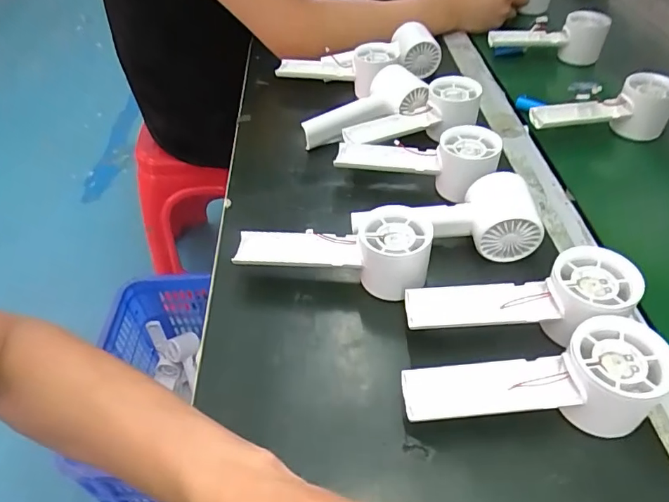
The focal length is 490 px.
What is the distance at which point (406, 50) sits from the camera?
0.667 meters

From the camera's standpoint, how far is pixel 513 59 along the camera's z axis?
0.733 metres

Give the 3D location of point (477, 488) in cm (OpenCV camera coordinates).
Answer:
(8.8, 14.6, 29.9)

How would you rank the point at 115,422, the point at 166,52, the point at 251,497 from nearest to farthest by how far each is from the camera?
the point at 251,497 → the point at 115,422 → the point at 166,52

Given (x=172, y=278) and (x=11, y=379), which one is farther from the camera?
(x=172, y=278)

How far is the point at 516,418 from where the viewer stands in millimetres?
319

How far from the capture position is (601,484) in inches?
11.46

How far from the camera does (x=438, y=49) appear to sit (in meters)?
0.645

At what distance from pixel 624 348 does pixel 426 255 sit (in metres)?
0.141

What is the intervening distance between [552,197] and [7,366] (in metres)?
0.477

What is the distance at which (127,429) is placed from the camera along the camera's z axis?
0.284 meters

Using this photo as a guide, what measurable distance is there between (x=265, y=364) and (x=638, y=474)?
248 millimetres

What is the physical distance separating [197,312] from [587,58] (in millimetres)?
901

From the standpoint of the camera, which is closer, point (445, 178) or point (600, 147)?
point (445, 178)

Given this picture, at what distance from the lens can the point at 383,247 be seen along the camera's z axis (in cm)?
37.0

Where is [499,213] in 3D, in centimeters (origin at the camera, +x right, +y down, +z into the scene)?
(13.4, -3.1, 39.5)

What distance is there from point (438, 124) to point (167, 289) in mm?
750

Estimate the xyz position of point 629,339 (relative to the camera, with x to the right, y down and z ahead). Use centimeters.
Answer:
(18.7, 5.6, 30.7)

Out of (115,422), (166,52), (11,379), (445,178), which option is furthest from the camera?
(166,52)

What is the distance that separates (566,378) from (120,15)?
805 mm

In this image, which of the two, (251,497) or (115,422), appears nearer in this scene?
(251,497)

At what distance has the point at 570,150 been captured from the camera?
554 mm

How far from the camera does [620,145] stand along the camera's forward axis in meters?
0.553
